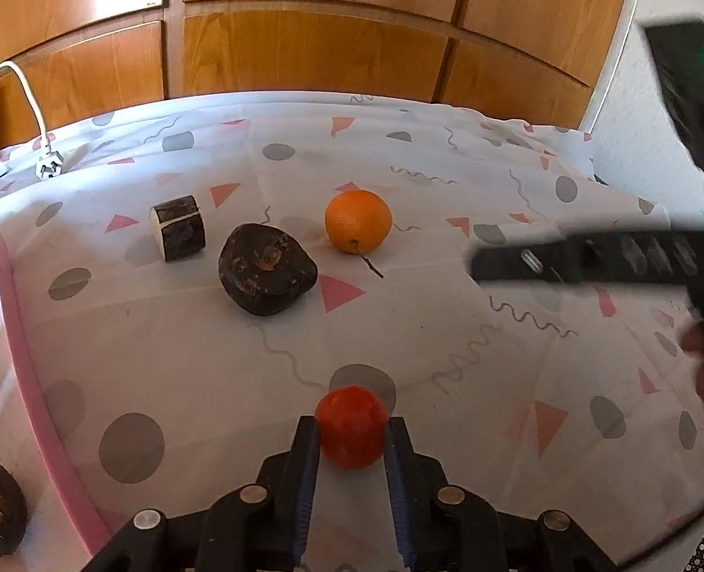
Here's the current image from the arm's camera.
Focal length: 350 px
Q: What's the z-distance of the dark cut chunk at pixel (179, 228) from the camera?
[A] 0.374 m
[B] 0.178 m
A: B
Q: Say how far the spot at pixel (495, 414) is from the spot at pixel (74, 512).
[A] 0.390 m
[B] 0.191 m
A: B
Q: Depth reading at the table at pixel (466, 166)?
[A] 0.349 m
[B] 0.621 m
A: A
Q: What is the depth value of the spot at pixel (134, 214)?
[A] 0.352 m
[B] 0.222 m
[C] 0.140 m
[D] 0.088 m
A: B
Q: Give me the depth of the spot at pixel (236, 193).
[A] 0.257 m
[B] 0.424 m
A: A
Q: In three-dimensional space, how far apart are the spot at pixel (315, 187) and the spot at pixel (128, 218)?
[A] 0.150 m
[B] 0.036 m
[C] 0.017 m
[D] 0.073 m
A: A
